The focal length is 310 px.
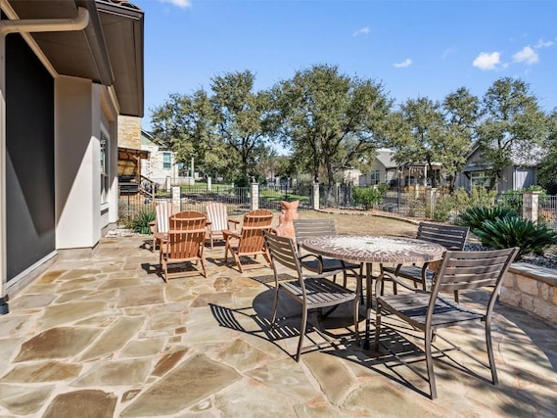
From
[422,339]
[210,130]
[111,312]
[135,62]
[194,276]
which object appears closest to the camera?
[422,339]

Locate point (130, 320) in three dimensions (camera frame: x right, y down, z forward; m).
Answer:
(-1.48, 1.12, 3.18)

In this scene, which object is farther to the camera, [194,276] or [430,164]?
[430,164]

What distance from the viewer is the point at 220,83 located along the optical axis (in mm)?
20904

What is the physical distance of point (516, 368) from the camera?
233cm

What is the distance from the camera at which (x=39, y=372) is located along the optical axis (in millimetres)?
2274

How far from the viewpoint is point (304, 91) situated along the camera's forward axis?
56.0ft

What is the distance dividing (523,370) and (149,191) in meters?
20.6

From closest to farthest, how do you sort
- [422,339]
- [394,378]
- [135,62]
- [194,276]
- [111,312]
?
[394,378] < [422,339] < [111,312] < [194,276] < [135,62]

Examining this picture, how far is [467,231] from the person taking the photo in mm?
3431

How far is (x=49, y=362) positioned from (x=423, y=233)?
3893 millimetres

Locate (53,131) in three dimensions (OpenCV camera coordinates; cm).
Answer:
(-385, -133, 547)

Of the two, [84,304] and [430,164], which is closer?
[84,304]

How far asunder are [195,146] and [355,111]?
1022 cm

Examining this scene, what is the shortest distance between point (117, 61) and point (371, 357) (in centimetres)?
658

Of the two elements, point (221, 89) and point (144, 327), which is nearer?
point (144, 327)

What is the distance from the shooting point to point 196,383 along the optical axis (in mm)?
2136

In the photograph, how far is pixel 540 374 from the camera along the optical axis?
2.25 m

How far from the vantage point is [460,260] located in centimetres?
202

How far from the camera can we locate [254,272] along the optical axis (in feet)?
16.5

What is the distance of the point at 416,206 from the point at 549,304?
12882mm

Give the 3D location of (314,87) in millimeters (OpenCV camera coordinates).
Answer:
(1956, -6532, 16794)

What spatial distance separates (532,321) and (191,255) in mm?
4297
